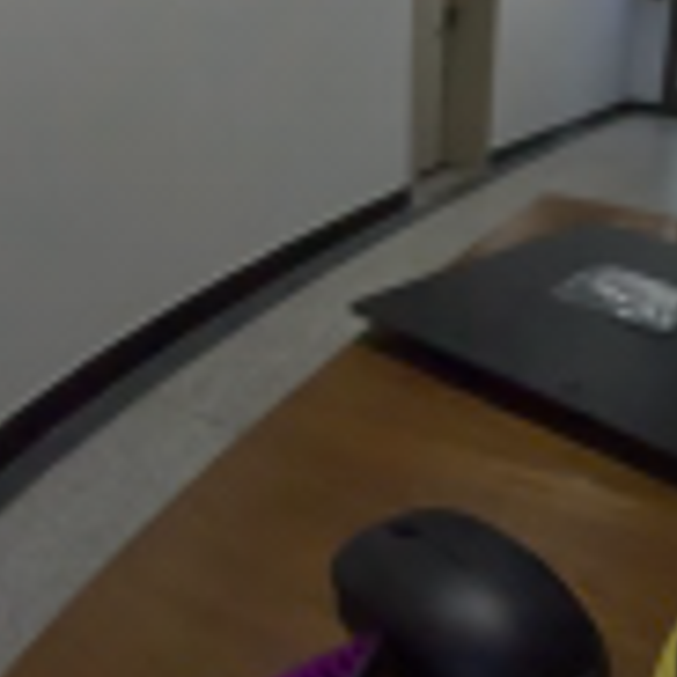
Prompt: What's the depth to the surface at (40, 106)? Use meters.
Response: 1.469 m from the camera.

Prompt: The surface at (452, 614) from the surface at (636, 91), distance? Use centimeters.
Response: About 734.0 cm.

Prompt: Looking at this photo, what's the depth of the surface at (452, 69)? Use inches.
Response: Roughly 140.7 in.

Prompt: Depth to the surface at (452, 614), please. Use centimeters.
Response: Approximately 16.3 cm.

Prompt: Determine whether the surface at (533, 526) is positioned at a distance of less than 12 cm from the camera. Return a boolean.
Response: false

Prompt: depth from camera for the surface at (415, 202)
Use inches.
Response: Roughly 131.4 in.

